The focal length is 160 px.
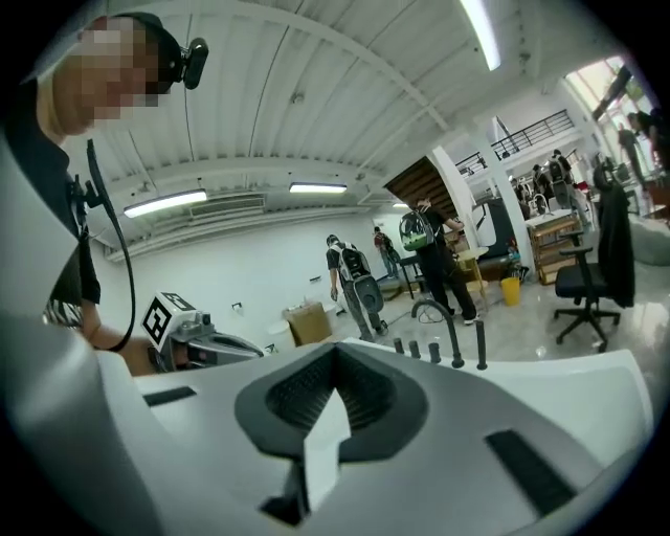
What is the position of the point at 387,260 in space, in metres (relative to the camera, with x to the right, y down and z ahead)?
(1.434, -0.076, 4.109)

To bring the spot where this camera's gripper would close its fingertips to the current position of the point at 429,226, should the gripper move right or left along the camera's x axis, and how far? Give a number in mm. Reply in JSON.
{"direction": "right", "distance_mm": 974}

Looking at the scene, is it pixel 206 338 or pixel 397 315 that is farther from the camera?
pixel 397 315

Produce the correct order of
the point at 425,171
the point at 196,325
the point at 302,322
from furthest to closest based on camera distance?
the point at 425,171
the point at 302,322
the point at 196,325

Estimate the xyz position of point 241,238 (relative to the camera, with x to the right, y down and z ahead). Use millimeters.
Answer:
(-1870, -500, 2916)

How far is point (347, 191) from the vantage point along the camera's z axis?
11.268ft

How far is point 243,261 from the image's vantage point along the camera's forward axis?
9.348ft

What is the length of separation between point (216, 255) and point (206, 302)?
86.9 centimetres

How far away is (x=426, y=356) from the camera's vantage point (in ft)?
1.930

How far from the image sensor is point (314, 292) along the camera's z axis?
3445 mm

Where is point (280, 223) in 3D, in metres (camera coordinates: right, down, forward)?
(-1.206, -0.881, 3.382)

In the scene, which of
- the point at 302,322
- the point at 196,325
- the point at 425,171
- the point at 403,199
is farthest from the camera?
the point at 403,199

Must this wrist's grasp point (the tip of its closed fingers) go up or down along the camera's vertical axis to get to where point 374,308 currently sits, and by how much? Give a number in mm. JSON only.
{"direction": "down", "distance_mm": 468}

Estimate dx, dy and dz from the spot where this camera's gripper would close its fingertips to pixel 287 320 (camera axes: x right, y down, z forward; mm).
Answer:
(-814, 965, 2528)

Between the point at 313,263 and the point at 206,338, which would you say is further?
the point at 313,263

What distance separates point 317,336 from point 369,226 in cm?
358.4

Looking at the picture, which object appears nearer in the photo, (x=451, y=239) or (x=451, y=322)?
(x=451, y=322)

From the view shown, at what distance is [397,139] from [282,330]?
3.616 m

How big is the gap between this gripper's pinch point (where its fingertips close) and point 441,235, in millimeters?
1780

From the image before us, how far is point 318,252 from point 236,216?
1.948 metres

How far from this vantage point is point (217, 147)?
129.4 centimetres

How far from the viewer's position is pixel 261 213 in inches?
109.37

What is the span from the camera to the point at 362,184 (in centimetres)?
349.6

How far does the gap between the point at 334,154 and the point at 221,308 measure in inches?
128.30

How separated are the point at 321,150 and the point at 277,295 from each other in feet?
8.841

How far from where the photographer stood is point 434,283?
1.575 m

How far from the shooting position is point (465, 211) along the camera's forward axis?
234.5 centimetres
